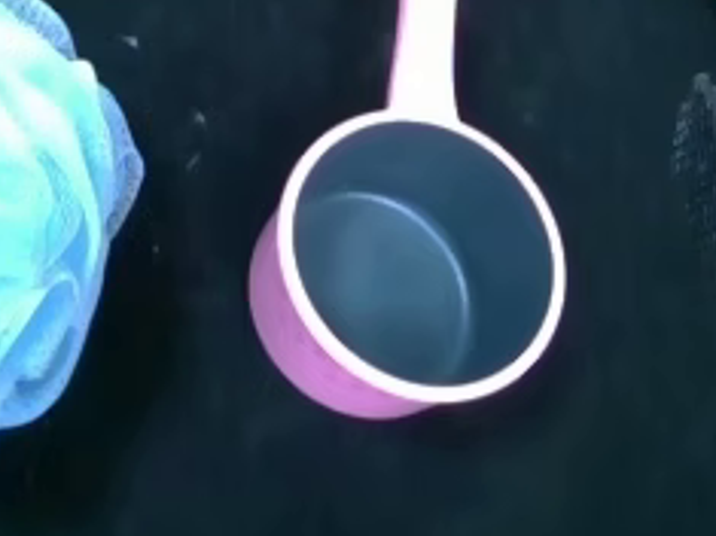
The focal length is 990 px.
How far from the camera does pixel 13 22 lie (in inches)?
9.27

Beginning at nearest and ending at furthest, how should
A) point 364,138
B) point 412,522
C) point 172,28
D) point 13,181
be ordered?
point 13,181 → point 364,138 → point 412,522 → point 172,28

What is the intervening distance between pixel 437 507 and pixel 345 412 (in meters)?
0.04

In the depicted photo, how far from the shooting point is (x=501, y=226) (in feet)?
1.05

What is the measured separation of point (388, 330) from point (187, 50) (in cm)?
12.0

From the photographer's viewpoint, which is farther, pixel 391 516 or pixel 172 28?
pixel 172 28

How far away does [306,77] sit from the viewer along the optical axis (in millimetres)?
354

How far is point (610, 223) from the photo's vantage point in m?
0.38

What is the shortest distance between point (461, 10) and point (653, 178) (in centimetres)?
9.7

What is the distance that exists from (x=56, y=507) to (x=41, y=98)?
0.405 feet

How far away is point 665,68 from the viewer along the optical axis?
411mm

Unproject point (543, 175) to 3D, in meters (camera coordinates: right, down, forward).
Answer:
(0.068, -0.035, 0.375)

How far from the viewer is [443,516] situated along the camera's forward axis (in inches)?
12.76

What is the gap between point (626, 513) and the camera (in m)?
0.35

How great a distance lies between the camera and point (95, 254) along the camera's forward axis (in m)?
0.24

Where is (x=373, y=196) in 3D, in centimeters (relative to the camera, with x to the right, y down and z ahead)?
(0.4, -2.5, 34.3)

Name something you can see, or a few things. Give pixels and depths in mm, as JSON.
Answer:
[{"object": "pink pan", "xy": [418, 257], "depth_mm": 346}]

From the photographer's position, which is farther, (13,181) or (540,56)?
(540,56)
